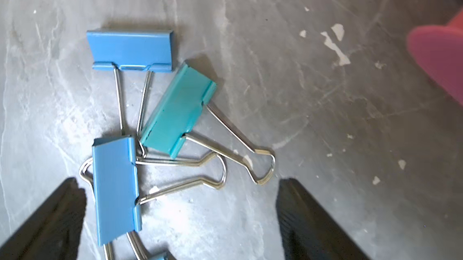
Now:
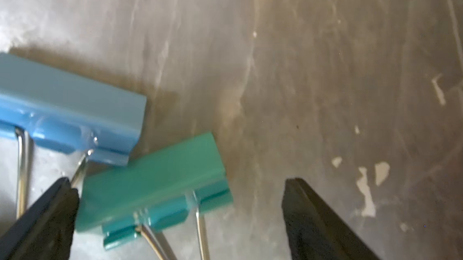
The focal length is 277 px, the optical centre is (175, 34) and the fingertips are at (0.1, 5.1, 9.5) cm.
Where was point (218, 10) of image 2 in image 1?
out of view
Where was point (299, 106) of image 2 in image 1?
[262, 7]
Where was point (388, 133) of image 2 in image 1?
[330, 4]
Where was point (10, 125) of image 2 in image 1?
[109, 62]
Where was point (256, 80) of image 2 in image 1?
[230, 1]
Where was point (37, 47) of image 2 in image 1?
[112, 23]
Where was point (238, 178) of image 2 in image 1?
[243, 64]
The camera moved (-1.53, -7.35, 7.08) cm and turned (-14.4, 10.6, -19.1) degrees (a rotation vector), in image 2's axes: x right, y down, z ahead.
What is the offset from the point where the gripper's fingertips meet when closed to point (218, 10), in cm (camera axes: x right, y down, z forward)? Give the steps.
Same point in image 1: out of view, so can't triangulate
Depth ≈ 9.9 cm
Right of the camera = (x - centre x) × depth / focal length = (218 - 175) × 9.9 / 277 = 1.5 cm
Down from the camera = (y - centre y) × depth / focal length = (10 - 34) × 9.9 / 277 = -0.9 cm
Offset = (right, down, depth) - fingertips = (1.5, -0.9, 9.9) - (0.1, 5.1, 9.5) = (1.4, -6.0, 0.4) cm
Between the fingers? no
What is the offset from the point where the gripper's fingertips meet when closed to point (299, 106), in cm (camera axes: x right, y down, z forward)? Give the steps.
Same point in image 1: (262, 7)
Lens distortion: small
Without the rotation = (262, 7) rotated by (14.4, -10.6, 19.1) degrees = (227, -40)
Disparity in y = -40 - 106 = -146 px
Pixels from centre = -40 - 34 = -74 px
Depth = (focal length × move down - pixels from centre × move ahead) / disparity = (277 × (-7.35) - (-74) × 7.08) / (-146) = (-2035.95 - (-523.92)) / (-146) = -1512.03 / (-146) = 10.4 cm
Right of the camera ≈ 4.6 cm
Down from the camera ≈ 2.5 cm
Offset = (right, down, depth) - fingertips = (4.6, 2.5, 10.4) - (0.1, 5.1, 9.5) = (4.5, -2.6, 0.9) cm
Between the fingers? no
